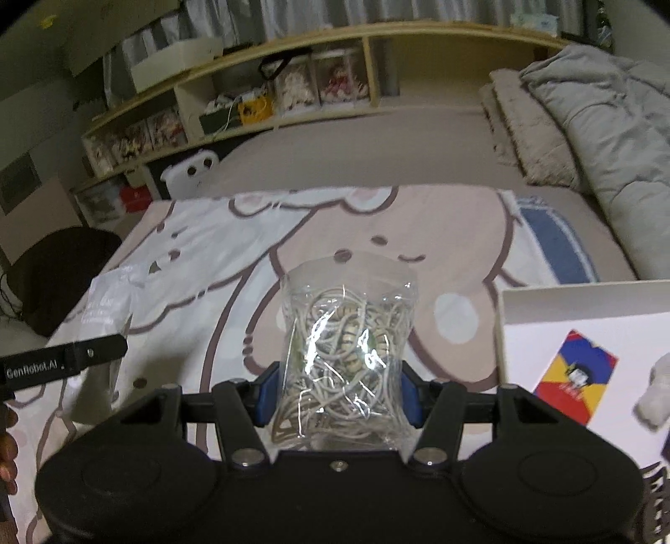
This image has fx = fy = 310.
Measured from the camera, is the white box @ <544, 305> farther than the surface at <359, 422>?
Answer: Yep
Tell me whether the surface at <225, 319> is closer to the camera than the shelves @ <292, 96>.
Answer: Yep
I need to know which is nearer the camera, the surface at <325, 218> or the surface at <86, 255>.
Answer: surface at <325, 218>
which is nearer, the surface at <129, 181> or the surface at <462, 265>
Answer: surface at <462, 265>
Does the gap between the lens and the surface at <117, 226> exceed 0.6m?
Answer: Yep
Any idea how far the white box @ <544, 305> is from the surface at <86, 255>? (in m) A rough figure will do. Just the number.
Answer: 1.27
